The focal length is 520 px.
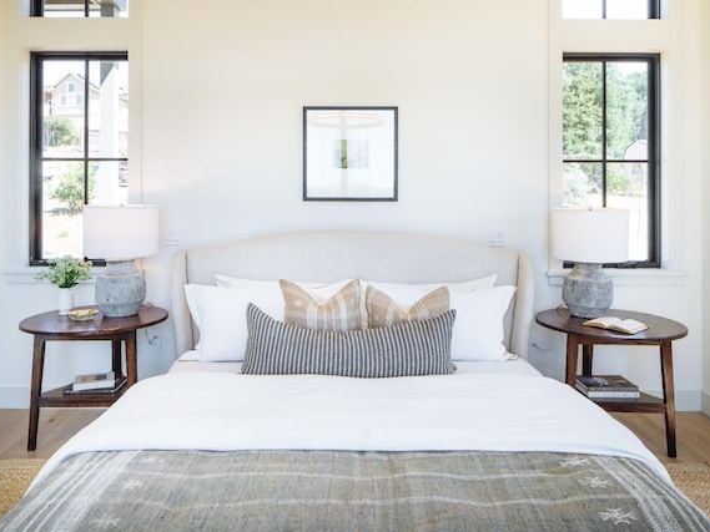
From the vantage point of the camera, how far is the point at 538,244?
3285 millimetres

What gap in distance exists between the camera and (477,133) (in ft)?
10.7

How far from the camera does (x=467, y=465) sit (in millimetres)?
1406

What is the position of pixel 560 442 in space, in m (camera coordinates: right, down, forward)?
(0.60, 0.51, 1.51)

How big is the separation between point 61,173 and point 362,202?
1989 mm

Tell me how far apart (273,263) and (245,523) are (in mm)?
2039

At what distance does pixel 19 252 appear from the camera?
10.8ft

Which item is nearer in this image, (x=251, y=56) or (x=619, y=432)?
(x=619, y=432)

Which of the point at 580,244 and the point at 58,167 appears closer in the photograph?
the point at 580,244

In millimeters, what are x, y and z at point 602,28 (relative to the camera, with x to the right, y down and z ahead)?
(1552, -1498, 3285)

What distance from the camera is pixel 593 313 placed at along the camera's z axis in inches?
113

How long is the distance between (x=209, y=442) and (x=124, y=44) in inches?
110

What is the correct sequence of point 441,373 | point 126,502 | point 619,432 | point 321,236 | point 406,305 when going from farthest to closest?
point 321,236
point 406,305
point 441,373
point 619,432
point 126,502

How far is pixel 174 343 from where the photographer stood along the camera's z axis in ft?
10.7

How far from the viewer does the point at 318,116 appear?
3.24m

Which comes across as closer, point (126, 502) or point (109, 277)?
point (126, 502)

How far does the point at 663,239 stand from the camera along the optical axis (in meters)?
3.39

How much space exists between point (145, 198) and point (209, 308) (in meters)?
1.03

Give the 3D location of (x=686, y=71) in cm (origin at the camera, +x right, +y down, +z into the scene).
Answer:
(210, -123, 331)

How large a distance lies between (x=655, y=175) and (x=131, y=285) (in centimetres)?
332

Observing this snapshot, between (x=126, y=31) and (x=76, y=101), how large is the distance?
1.88ft

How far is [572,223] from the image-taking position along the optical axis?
2854mm

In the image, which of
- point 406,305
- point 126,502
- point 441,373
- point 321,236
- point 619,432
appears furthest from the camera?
point 321,236
